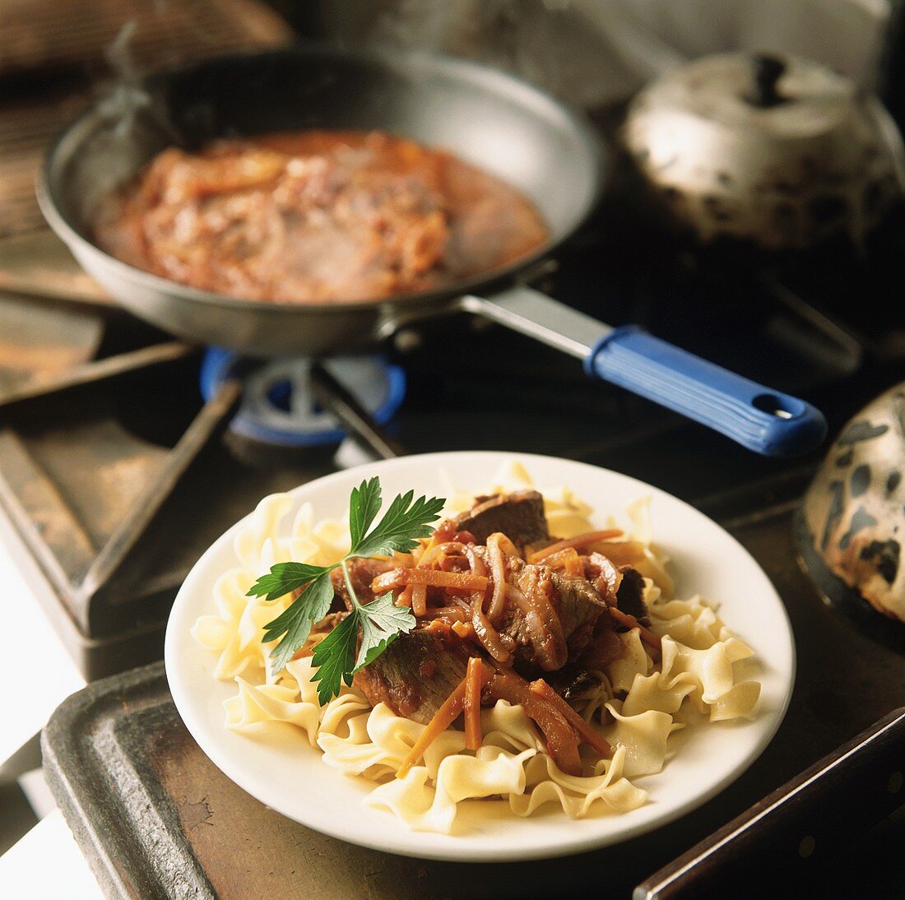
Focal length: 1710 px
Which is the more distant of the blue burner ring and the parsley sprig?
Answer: the blue burner ring
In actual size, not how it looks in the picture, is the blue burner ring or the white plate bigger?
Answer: the white plate
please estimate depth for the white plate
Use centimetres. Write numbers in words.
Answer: sixty centimetres
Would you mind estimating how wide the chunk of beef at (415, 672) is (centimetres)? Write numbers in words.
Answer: four centimetres
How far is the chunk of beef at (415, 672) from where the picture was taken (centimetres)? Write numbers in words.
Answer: sixty-four centimetres
